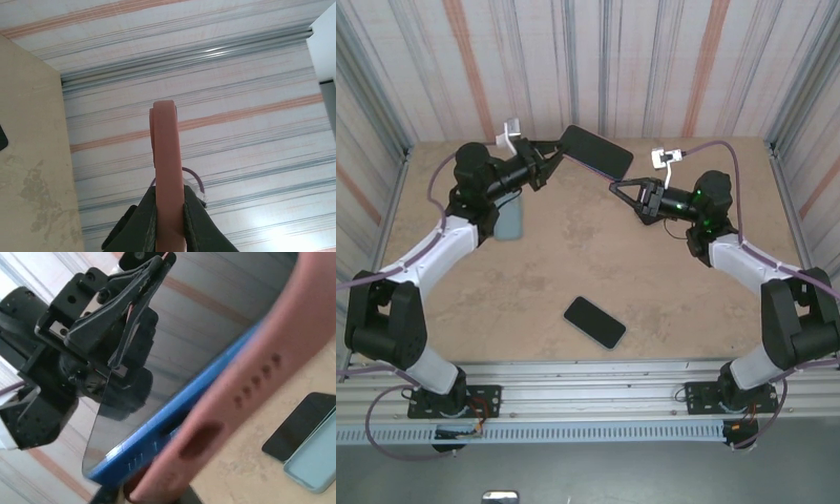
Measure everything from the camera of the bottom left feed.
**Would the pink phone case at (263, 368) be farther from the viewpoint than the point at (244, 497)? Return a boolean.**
False

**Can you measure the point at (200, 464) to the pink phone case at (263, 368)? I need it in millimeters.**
27 mm.

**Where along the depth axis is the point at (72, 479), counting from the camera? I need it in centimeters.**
77.5 cm.

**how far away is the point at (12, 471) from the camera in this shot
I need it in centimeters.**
73.7 cm.

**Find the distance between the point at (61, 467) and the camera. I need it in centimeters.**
76.2 cm.

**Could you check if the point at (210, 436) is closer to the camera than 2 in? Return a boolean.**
False

